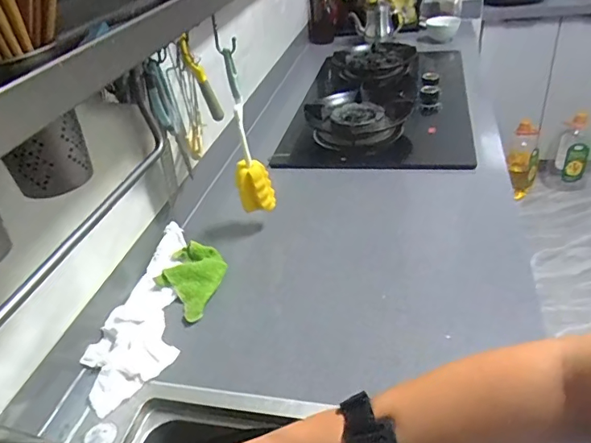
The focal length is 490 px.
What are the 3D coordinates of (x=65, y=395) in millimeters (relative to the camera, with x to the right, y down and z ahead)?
(-289, 218, 610)

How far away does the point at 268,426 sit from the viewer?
0.549 meters

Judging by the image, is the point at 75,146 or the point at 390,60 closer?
the point at 75,146

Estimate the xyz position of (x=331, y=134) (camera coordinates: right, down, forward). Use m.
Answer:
(0.077, -0.186, 1.044)

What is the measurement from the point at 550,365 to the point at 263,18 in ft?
3.899

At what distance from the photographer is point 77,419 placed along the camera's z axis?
58.8 centimetres

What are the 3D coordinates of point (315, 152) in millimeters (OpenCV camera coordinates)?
(43, -150, 1058)

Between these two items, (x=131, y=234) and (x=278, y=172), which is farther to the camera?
(x=278, y=172)

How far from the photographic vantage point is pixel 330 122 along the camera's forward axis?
3.411 feet

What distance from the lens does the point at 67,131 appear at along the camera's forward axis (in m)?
0.414

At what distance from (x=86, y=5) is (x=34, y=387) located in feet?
1.648

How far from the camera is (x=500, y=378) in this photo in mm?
312

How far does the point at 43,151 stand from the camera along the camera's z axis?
41.1 centimetres

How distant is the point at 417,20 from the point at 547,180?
1.279 m

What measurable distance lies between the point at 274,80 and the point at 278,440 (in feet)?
3.734

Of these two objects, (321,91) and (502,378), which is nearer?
(502,378)

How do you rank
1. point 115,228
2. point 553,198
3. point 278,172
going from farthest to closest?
1. point 553,198
2. point 278,172
3. point 115,228

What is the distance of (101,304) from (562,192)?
7.281ft

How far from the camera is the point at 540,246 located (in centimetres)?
194.6

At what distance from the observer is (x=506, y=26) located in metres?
1.751

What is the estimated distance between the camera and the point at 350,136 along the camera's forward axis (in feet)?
3.385

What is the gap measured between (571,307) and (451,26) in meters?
1.024

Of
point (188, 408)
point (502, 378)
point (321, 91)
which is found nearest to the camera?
point (502, 378)
